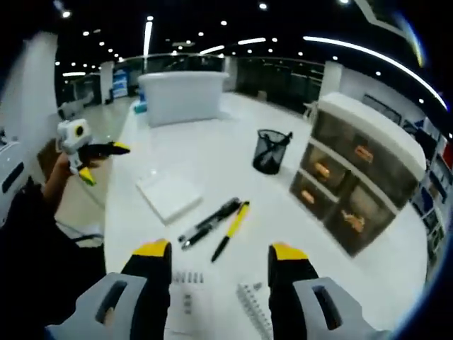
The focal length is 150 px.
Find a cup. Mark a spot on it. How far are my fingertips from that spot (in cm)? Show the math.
Where the fingertips would meet: pixel (234, 236), depth ≈ 12.8 cm
Cup: pixel (270, 151), depth ≈ 34.7 cm
Ahead = object depth - fingertip depth = 34.7 - 12.8 = 21.9 cm
Right of the fingertips ≈ 10.7 cm
Down from the fingertips ≈ -11.4 cm
Total distance = √(ahead² + right² + down²) = √(21.9² + 10.7² + (-11.4)²) = 26.9 cm
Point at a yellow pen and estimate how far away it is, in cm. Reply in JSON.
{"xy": [232, 228], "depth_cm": 24.3}
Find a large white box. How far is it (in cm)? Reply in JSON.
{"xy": [182, 95], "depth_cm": 56.8}
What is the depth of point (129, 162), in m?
0.38
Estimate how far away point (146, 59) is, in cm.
407.0
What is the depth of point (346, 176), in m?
0.19
